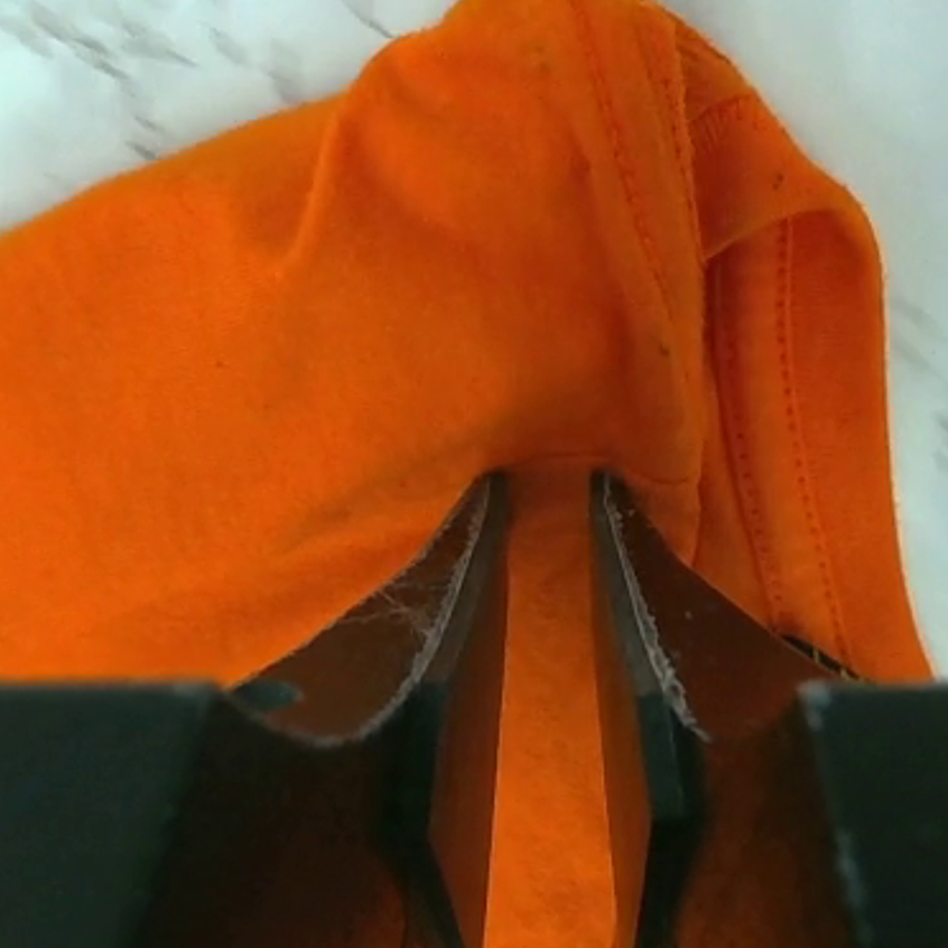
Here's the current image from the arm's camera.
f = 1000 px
[request] How far is the orange cloth near 136,434 in front of your fingers, counting only the direction they point? In centimetres, please. Roughly is fine. Digits only.
[reply] 1
[request] Looking at this frame, should the TCP go left to align with the orange cloth near 136,434?
[reply] yes
